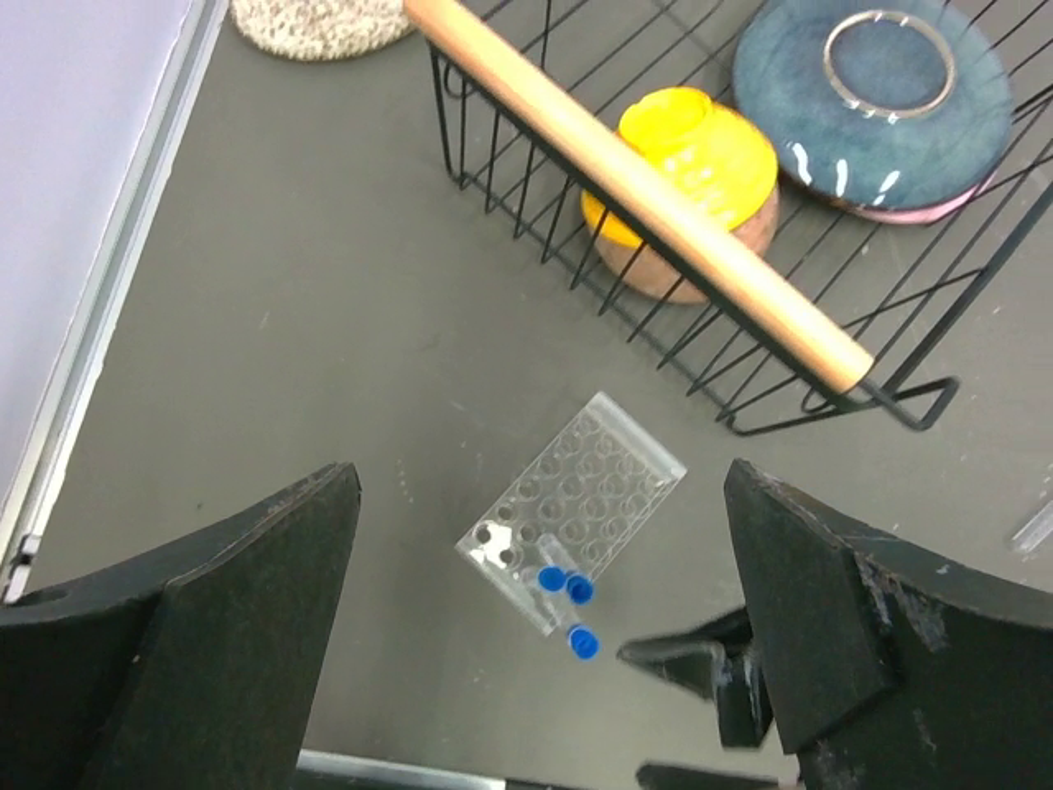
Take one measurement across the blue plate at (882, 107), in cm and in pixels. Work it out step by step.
True span ≈ 20.3 cm
Edges: (737, 105), (1011, 105)
Span in the image = 1011 − 737 = 274 px
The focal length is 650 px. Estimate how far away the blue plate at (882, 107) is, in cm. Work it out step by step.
Distance = focal length × true span ÷ span in the image = 650 × 20.3 ÷ 274 = 48.2 cm
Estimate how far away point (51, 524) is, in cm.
38.7
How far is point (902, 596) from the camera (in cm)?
7.5
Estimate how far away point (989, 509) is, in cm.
45.6
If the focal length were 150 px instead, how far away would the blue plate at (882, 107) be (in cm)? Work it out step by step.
Distance = focal length × true span ÷ span in the image = 150 × 20.3 ÷ 274 = 11.1 cm
